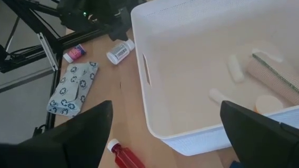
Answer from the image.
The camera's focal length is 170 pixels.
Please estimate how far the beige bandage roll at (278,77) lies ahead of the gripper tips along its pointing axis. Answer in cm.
Still 26.4 centimetres.
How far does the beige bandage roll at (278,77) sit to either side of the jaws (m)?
Best guess: 0.278 metres right.
